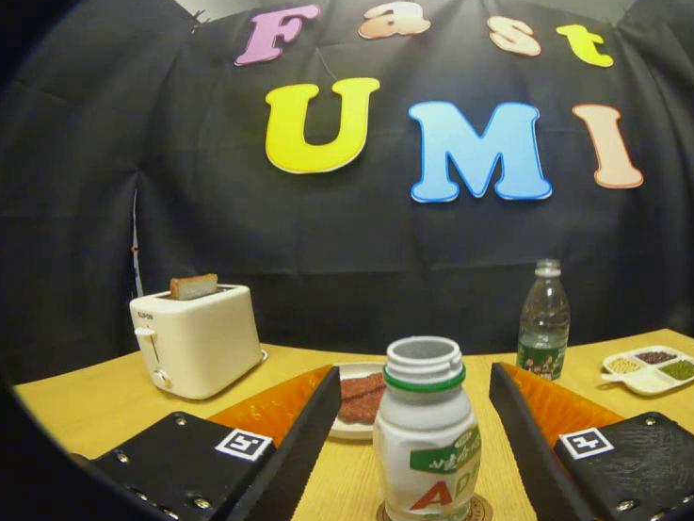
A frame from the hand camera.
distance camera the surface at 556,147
60 centimeters
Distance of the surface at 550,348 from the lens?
27 centimeters
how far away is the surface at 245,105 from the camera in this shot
79 centimeters
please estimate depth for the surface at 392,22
72 centimeters
